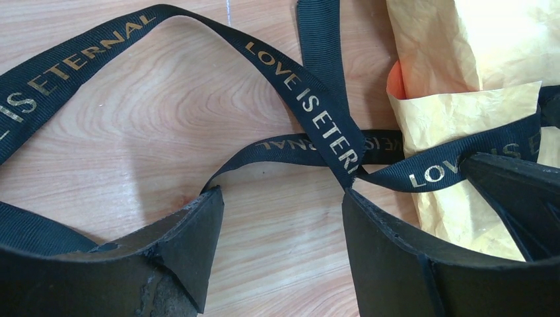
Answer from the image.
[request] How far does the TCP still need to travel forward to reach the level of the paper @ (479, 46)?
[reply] roughly 5.2 cm
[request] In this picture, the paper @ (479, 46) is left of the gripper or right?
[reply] right
